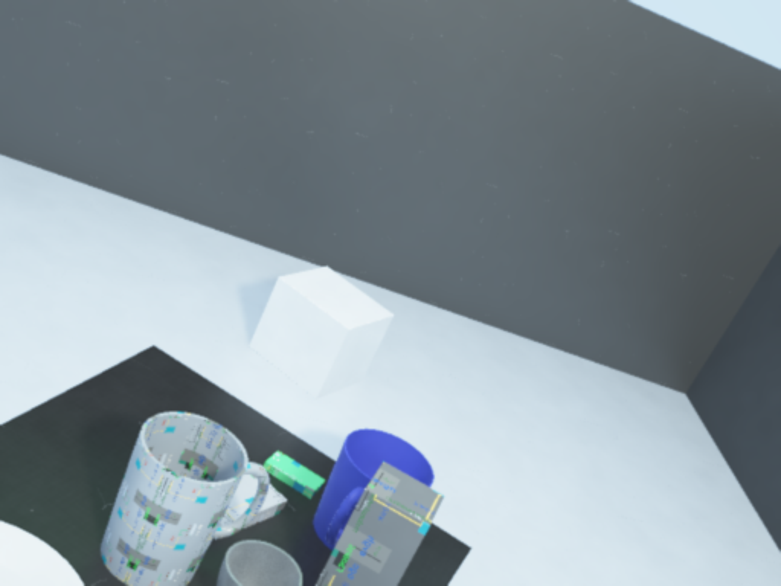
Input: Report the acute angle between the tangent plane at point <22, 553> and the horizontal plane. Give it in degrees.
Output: 27
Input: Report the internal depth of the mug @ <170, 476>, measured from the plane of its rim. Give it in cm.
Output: 11.6
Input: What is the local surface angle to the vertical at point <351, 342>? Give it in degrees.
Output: 1
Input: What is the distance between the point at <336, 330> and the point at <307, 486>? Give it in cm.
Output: 20.7
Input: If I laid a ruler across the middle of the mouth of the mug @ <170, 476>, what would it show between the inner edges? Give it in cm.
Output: 8.4
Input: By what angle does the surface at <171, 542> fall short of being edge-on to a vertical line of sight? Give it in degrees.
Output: 2
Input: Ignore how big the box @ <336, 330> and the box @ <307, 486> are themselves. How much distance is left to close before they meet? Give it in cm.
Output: 14.6
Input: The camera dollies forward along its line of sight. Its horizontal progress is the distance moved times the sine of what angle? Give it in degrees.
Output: 67
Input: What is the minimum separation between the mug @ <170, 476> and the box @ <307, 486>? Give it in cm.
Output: 13.6
